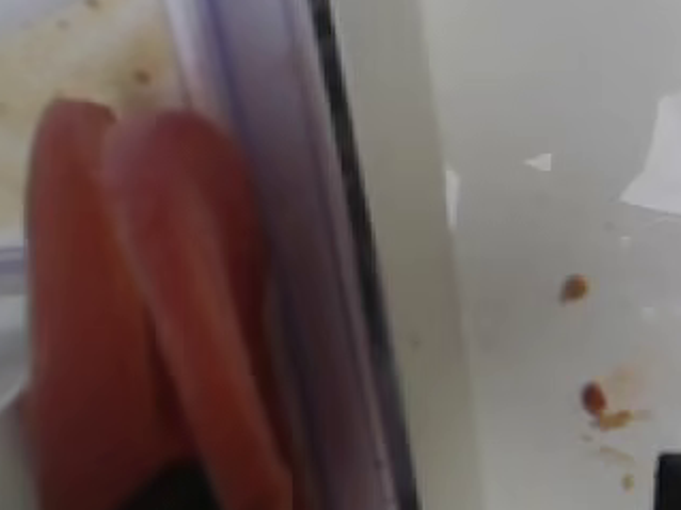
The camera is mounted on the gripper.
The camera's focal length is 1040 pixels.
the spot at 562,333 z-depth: 0.153 m
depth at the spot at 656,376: 0.155 m
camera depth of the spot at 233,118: 0.144 m
